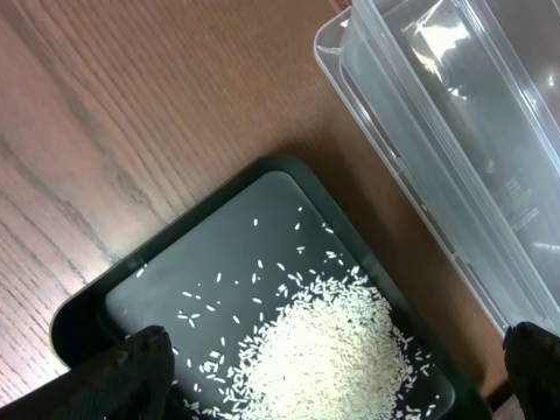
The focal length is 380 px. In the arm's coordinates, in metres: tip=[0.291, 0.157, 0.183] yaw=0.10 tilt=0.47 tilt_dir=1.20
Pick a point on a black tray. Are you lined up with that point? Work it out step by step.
Black tray: at (275, 194)
Spot straight below the gripper: (275, 245)
Gap right in the picture ~ -0.001 m
Gap up in the picture ~ 0.039 m
Picture right, in the arm's axes = (cos(yaw), sin(yaw)) = (cos(0.10), sin(0.10)) = (0.995, 0.100)
Picture up, in the arm's axes = (-sin(yaw), cos(yaw)) = (-0.100, 0.995)
Move = gap right * picture right + gap up * picture up = -0.001 * (0.995, 0.100) + 0.039 * (-0.100, 0.995) = (-0.005, 0.039) m
New position = tip + move = (0.291, 0.157) + (-0.005, 0.039) = (0.286, 0.196) m
Distance to move = sqrt((-0.005)**2 + 0.039**2) = 0.039 m
Lined up (within 0.02 m)? 0.039 >= 0.02, so no
